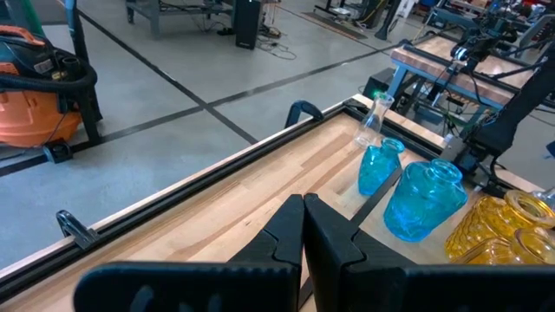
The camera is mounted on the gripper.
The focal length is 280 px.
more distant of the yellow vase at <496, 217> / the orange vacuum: the orange vacuum
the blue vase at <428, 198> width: 0.065 m
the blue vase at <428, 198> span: 0.100 m
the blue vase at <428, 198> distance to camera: 0.295 m
